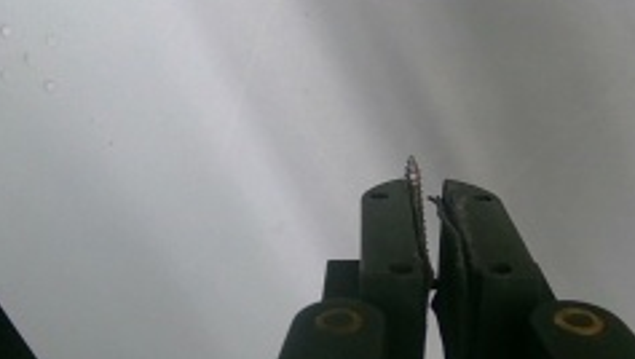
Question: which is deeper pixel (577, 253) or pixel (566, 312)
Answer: When pixel (577, 253) and pixel (566, 312) are compared by camera distance, the farther is pixel (577, 253).

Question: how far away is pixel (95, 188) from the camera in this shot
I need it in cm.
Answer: From the viewpoint of this photo, pixel (95, 188) is 21.5 centimetres away.

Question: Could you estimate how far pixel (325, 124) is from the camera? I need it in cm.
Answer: Measured from the camera, pixel (325, 124) is 20.8 centimetres away.

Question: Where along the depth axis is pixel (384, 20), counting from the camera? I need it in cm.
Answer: From the lens, pixel (384, 20) is about 20.5 centimetres away.

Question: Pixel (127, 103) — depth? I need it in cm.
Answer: The camera sees pixel (127, 103) at a depth of 21.1 centimetres.

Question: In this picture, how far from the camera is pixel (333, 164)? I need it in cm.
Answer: In camera coordinates, pixel (333, 164) has a depth of 21.0 centimetres.

